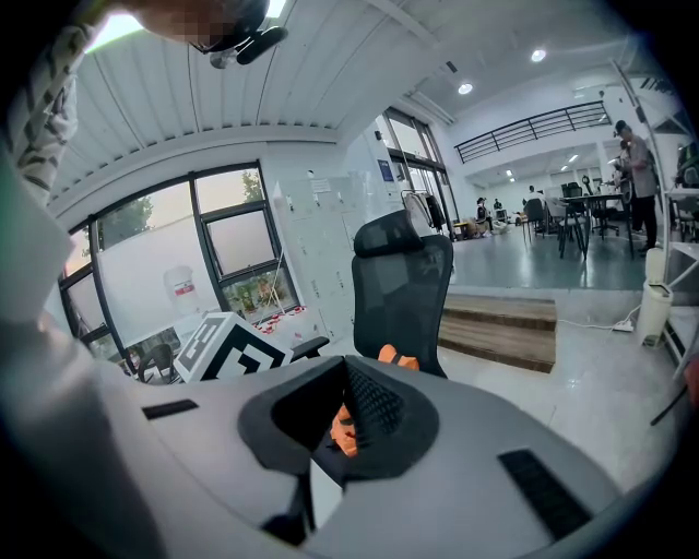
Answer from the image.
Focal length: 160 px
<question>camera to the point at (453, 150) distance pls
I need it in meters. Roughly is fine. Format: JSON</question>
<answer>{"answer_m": 3.76}</answer>
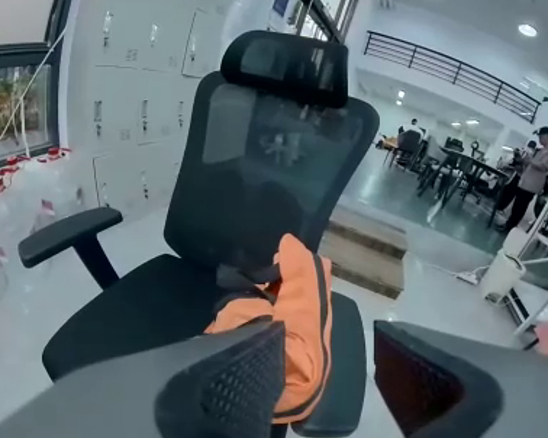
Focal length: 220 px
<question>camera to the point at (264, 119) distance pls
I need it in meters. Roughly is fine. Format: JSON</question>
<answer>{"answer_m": 0.55}</answer>
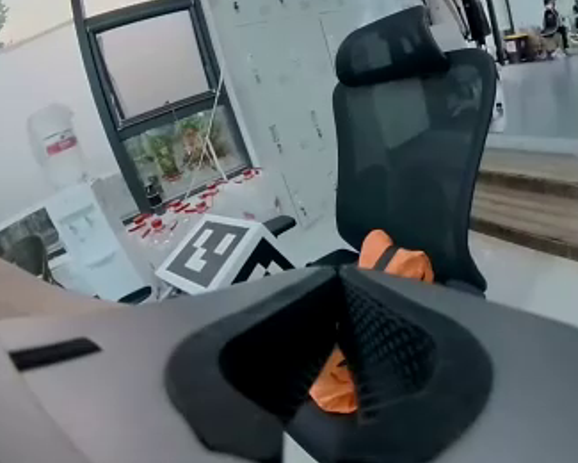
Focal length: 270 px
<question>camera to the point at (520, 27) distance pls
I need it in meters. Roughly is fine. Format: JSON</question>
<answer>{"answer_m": 2.91}</answer>
